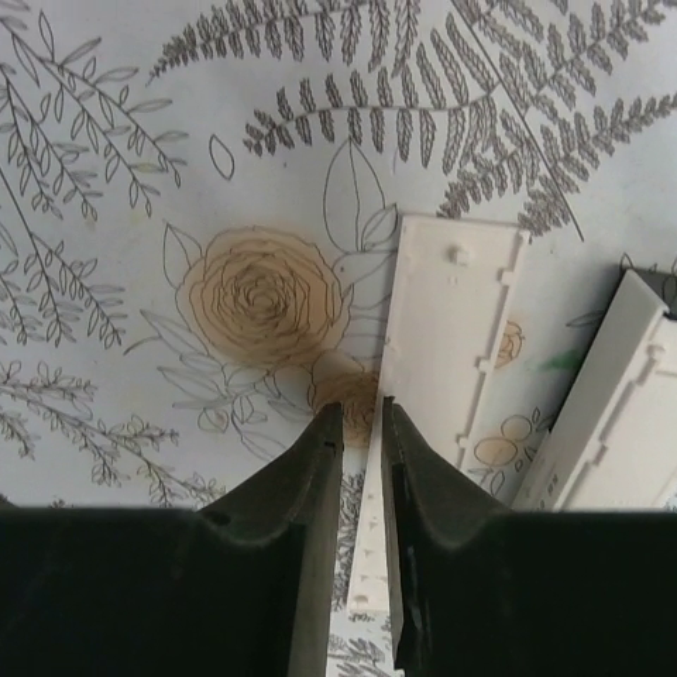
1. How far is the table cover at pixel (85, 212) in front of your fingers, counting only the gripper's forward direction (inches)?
0.9 inches
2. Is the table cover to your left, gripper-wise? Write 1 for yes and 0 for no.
1
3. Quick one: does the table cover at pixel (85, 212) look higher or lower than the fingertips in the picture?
higher
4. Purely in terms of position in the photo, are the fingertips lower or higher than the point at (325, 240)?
lower
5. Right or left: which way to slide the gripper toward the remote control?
right
